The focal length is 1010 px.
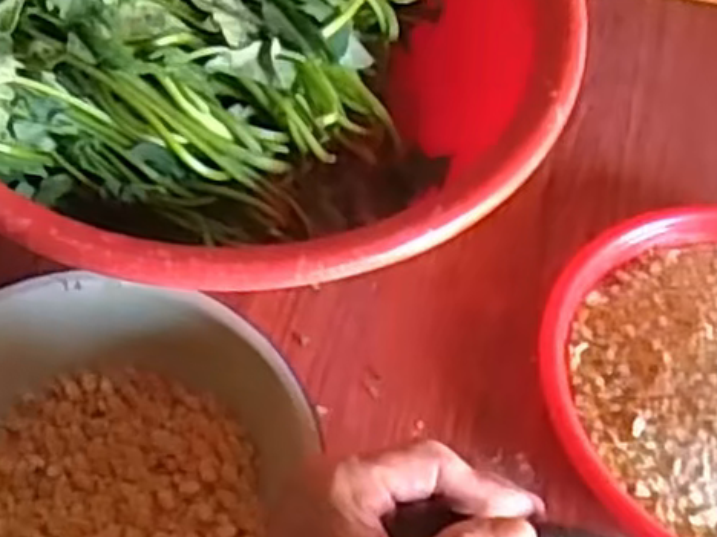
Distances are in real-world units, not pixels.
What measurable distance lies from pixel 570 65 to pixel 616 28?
0.610 feet

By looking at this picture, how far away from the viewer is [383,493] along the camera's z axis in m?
0.362

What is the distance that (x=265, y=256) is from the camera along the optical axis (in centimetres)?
41.2

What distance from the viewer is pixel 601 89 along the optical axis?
24.75 inches

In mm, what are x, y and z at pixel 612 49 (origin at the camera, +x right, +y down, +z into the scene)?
(155, -137, 645)

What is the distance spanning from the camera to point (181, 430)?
1.526ft

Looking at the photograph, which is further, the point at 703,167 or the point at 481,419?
the point at 703,167

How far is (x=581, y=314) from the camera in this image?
52.9 cm

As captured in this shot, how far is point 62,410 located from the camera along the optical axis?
1.530ft

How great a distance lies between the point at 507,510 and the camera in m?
0.378

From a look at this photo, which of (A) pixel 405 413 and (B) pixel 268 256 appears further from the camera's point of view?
(A) pixel 405 413

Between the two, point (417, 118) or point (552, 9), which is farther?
point (417, 118)

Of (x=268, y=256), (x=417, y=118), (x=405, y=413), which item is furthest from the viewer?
(x=417, y=118)

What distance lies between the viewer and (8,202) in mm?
404

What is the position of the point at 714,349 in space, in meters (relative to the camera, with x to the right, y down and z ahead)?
(0.167, 0.037, 0.513)

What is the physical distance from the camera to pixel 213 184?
463 millimetres

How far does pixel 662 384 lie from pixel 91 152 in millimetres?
289

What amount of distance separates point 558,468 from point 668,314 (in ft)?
0.323

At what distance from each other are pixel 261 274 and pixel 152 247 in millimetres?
46

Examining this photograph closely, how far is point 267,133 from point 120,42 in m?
0.081

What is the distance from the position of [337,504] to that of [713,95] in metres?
0.397

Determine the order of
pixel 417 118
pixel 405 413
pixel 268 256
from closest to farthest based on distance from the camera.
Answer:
1. pixel 268 256
2. pixel 405 413
3. pixel 417 118

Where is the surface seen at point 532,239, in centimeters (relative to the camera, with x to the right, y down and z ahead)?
(9.2, -1.7, 56.6)
